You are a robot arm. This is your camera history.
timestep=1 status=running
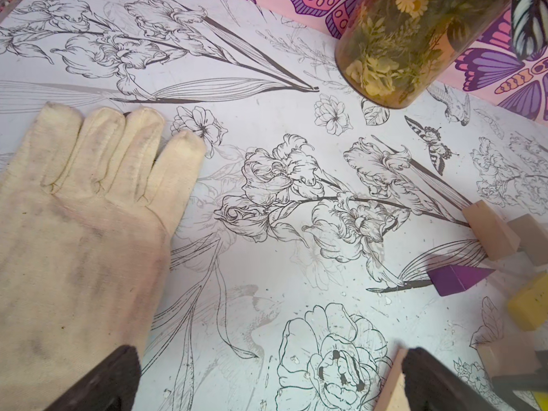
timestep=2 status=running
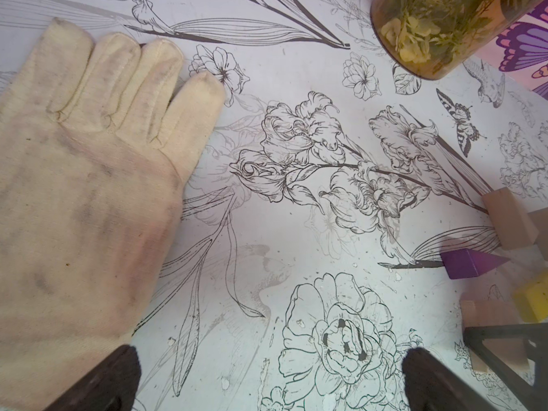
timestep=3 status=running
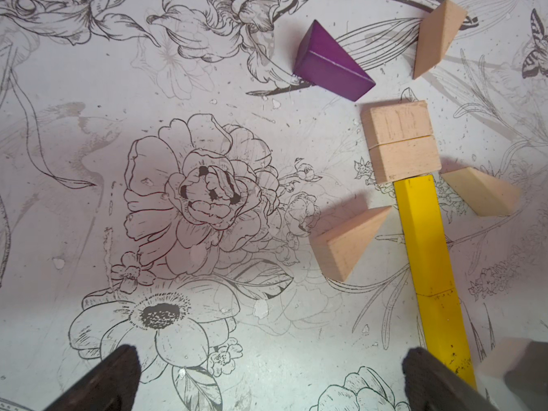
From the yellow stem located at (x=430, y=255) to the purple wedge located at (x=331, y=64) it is 6.4 in.
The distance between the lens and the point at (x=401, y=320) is 9.0 in.
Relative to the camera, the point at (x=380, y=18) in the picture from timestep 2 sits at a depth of 14.3 in.
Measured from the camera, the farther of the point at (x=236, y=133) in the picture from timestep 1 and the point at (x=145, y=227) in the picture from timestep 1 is the point at (x=236, y=133) in the picture from timestep 1.
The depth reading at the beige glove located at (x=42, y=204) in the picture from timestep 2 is 6.7 in.
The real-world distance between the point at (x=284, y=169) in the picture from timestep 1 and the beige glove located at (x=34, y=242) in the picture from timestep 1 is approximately 8.4 in.
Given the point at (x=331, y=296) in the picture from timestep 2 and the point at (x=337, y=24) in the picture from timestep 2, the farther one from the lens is the point at (x=337, y=24) in the picture from timestep 2.
